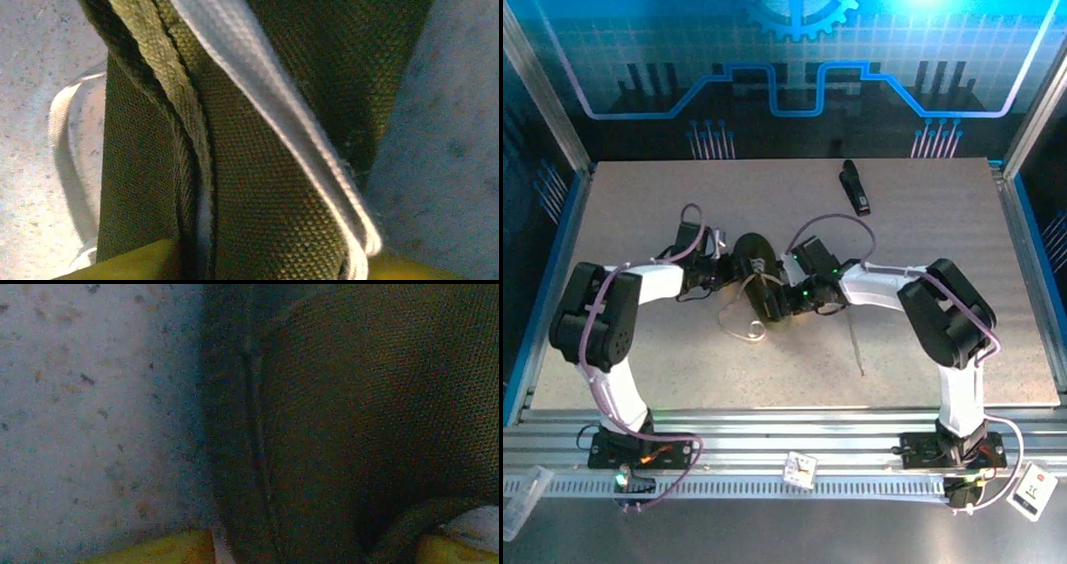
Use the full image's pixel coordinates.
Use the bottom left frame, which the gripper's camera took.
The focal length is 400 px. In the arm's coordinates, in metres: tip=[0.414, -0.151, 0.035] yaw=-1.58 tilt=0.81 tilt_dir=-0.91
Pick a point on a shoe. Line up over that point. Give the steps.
Shoe: pixel (383, 399)
Going straight down, the gripper lands at: (315, 554)
Gap right in the image ~ 0.014 m
Gap up in the image ~ 0.036 m
Image right, in the arm's axes = (cos(yaw), sin(yaw)) = (cos(-1.58), sin(-1.58)) = (-0.009, -1.000)
Image up, in the arm's axes = (-sin(yaw), cos(yaw)) = (1.000, -0.009)
Move = gap right * image right + gap up * image up = 0.014 * (-0.009, -1.000) + 0.036 * (1.000, -0.009) = (0.036, -0.014) m
Goal = tip + move = (0.414, -0.151) + (0.036, -0.014) = (0.450, -0.165) m
Length of the move = sqrt(0.036**2 + (-0.014)**2) = 0.039 m
Lined up to begin with (within 0.02 m)? 0.039 >= 0.02, so no
